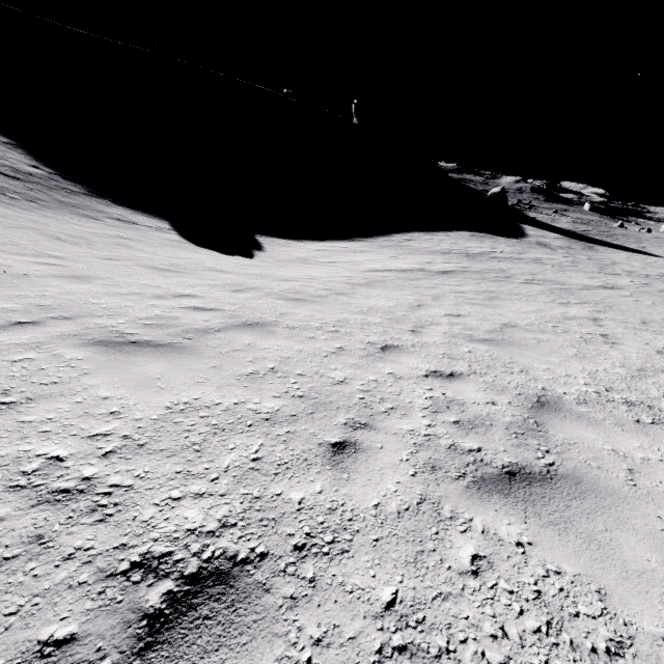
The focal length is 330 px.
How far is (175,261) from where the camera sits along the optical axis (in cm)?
1058

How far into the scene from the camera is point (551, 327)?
311 inches

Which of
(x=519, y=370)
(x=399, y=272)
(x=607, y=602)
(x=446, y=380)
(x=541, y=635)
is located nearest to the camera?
(x=541, y=635)

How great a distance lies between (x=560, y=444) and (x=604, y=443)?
53cm

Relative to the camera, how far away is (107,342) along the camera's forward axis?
3.84 m

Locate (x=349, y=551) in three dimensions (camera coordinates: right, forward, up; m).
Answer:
(0.09, 1.83, -1.21)

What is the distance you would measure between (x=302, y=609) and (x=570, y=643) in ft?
4.15

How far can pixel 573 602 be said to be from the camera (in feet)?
5.71

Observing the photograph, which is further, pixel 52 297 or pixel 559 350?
pixel 559 350

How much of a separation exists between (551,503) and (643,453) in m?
1.60

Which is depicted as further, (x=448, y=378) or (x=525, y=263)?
(x=525, y=263)

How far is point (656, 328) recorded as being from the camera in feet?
29.6

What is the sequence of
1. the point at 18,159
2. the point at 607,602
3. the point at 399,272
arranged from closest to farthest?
the point at 607,602 → the point at 399,272 → the point at 18,159

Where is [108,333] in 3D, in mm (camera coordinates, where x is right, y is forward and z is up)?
(-2757, 4094, -19)

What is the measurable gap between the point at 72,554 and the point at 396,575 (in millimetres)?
1593

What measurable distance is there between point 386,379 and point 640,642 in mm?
2775

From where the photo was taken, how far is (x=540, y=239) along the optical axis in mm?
43500

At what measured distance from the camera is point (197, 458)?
2301 millimetres

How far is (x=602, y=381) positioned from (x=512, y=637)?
4717mm

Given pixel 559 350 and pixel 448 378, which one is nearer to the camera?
pixel 448 378

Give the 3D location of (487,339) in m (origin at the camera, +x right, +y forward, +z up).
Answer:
(2.98, 6.37, -0.15)

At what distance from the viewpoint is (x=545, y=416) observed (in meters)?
3.63

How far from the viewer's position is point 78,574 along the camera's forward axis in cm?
150
